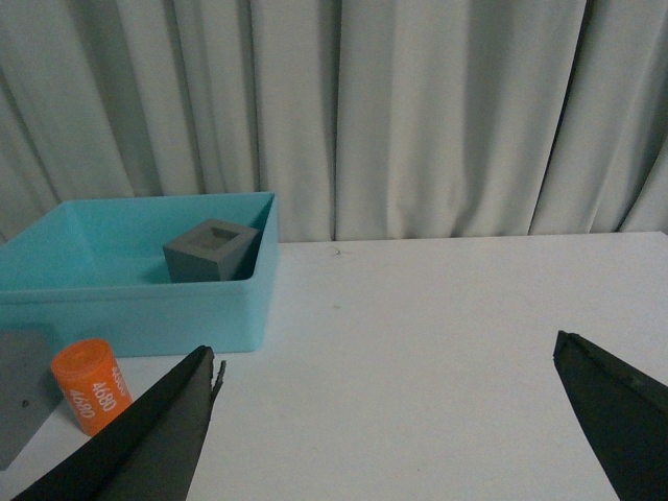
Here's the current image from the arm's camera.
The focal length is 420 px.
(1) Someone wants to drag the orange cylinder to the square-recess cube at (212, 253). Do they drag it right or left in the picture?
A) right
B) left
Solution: A) right
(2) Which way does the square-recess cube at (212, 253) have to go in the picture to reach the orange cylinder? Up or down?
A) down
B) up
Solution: A) down
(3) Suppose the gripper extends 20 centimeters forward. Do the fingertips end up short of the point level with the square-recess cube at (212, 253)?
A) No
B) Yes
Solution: B) Yes
